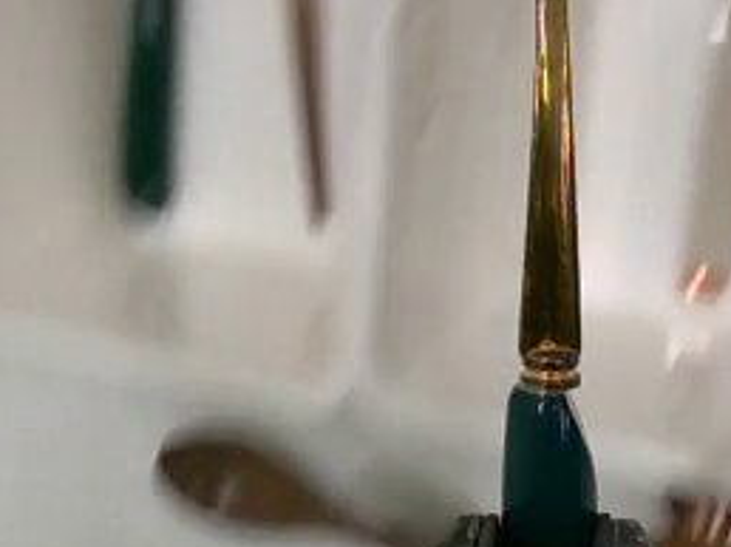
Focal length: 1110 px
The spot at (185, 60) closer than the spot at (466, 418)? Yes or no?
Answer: no
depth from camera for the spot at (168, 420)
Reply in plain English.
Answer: Along the camera's viewing axis, the spot at (168, 420) is 15.4 inches out.
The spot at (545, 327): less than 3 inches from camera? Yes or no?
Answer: no
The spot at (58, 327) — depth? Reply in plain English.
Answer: Relative to the camera, the spot at (58, 327) sits at a depth of 11.2 inches.
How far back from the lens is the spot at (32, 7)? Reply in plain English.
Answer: The distance between the camera and the spot at (32, 7) comes out to 13.2 inches.
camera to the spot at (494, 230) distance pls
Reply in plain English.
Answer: As far as I can tell, the spot at (494, 230) is 12.3 inches from the camera.
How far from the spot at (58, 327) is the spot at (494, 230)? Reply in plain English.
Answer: Measured point to point, the spot at (494, 230) and the spot at (58, 327) are 4.5 inches apart.
